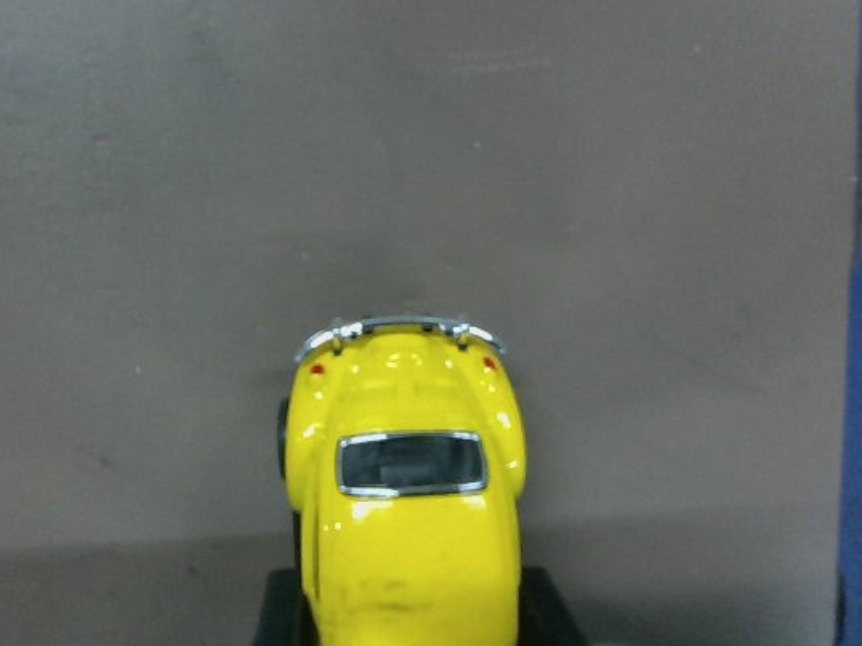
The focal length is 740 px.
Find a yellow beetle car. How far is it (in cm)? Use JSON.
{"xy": [404, 456], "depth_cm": 13.6}
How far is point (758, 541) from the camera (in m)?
0.173
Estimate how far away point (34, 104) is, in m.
0.157
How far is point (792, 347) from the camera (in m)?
0.166
